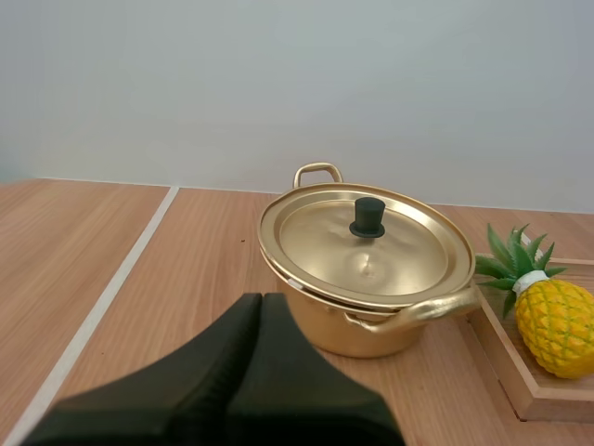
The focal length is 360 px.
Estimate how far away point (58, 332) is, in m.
0.276
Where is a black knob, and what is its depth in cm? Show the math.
Position in the image: (368, 216)
Edge pixels: (366, 238), (368, 197)
Span in pixels = sqrt((368 - 366)^2 + (238 - 197)^2) = 41 px
Actual span ≈ 3.2 cm
Distance from the camera = focal length * actual span / span in pixels = 360 * 3.2 / 41 = 28.1 cm
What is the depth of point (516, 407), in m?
0.246
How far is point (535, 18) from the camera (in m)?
0.384
